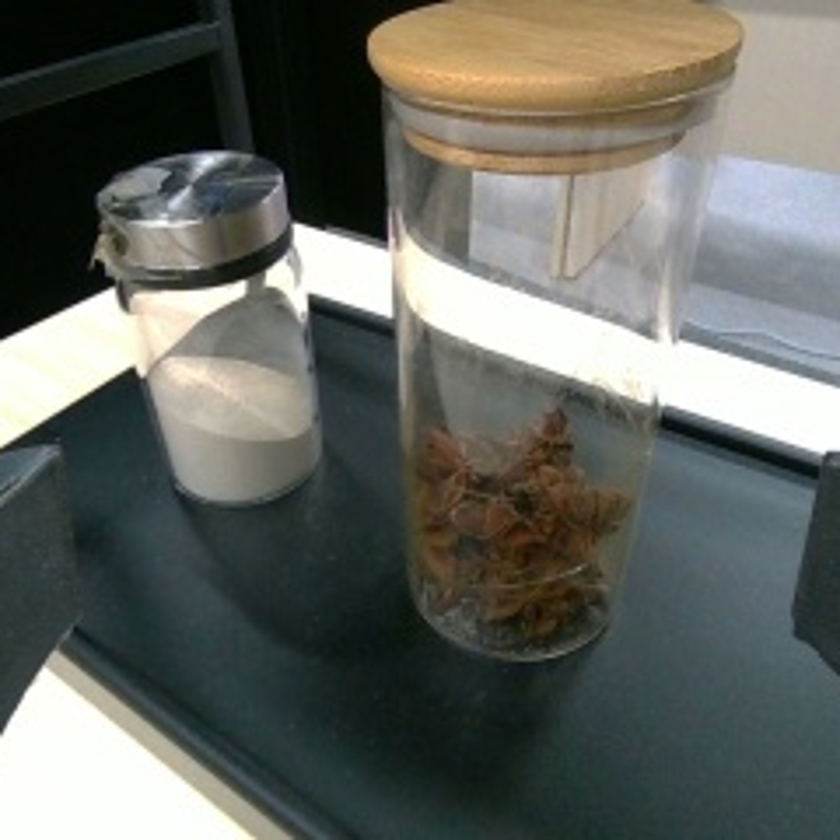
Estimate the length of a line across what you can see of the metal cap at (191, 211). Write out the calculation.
True size ≈ 5.1 cm
Endpoints: (103, 220), (284, 202)
Size in the image = √((284 - 103)² + (220 - 202)²) = 182 px
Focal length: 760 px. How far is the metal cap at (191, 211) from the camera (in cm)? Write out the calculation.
Depth = focal length · true size / size in the image = 760 · 5.1 / 182 = 21.3 cm
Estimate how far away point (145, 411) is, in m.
0.317
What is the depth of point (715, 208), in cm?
195.8
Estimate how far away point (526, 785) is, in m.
0.187
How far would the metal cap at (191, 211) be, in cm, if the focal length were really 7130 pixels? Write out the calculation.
Depth = focal length · true size / size in the image = 7130 · 5.1 / 182 = 199.8 cm
